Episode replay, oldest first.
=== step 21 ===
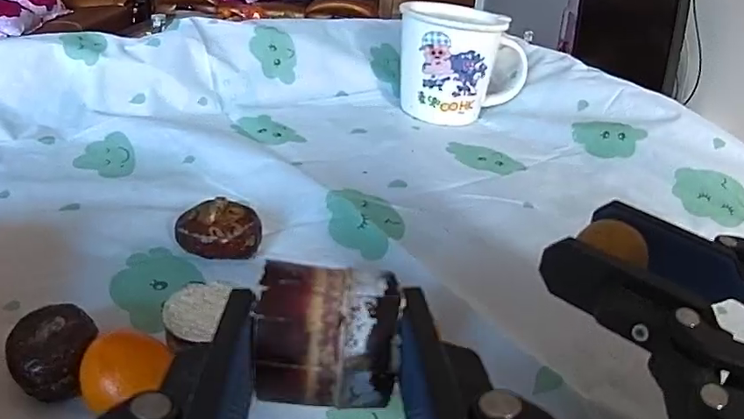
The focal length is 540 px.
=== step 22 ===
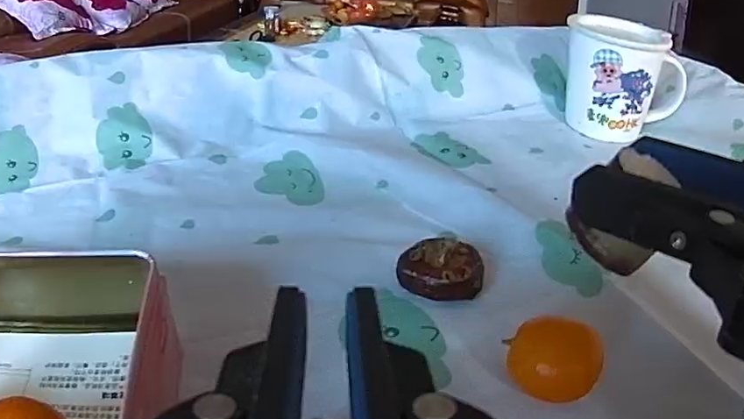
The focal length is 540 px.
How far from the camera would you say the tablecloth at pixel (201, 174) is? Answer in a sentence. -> That's 0.364 m.
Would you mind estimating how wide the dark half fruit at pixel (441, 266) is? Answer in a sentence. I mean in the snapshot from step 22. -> I'd put it at 0.043 m.
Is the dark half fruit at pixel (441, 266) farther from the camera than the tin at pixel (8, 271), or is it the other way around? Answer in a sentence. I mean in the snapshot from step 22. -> I think the dark half fruit.
